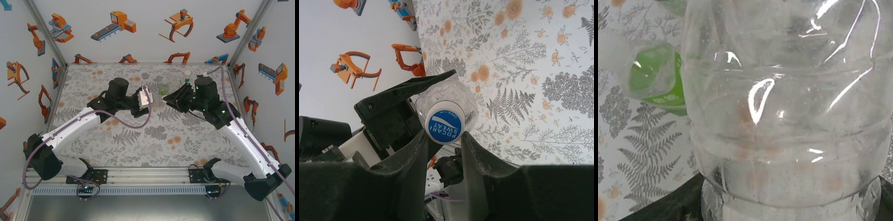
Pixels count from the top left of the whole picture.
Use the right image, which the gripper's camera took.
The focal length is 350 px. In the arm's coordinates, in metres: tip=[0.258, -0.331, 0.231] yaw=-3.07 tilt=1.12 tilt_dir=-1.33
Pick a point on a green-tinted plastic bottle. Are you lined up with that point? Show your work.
Green-tinted plastic bottle: pixel (655, 78)
Going straight down, the gripper lands at: (864, 195)
Error right in the image ≈ -0.176 m
Error up in the image ≈ 0.108 m
Image right, in the arm's axes = (cos(yaw), sin(yaw)) = (cos(-3.07), sin(-3.07)) = (-0.997, -0.072)
Image up, in the arm's axes = (-sin(yaw), cos(yaw)) = (0.072, -0.997)
Move = error right × image right + error up × image up = -0.176 × (-0.997, -0.072) + 0.108 × (0.072, -0.997) = (0.183, -0.095) m
Target = tip + move = (0.258, -0.331) + (0.183, -0.095) = (0.441, -0.426) m
Distance to move = √(0.183² + (-0.095)²) = 0.206 m
Lined up (within 0.02 m)? 0.206 ≥ 0.02, so no
